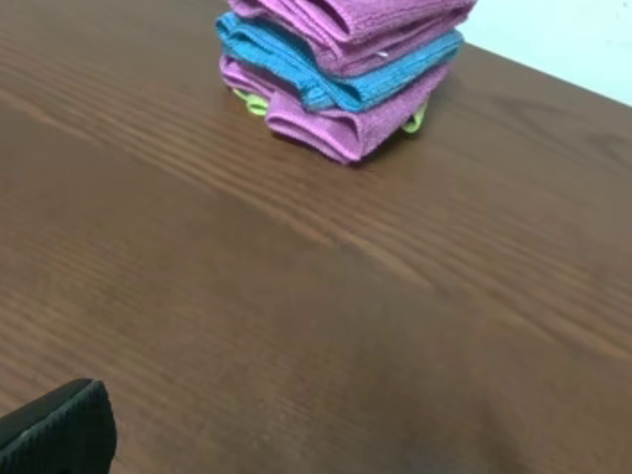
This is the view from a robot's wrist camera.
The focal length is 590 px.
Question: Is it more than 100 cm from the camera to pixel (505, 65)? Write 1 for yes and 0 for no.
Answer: 0

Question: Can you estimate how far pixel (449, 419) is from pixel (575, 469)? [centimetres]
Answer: 6.2 cm

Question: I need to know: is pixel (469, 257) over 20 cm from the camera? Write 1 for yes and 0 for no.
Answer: 1

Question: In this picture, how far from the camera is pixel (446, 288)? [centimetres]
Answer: 33.0 cm

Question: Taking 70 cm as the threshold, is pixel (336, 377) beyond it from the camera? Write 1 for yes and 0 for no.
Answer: 0

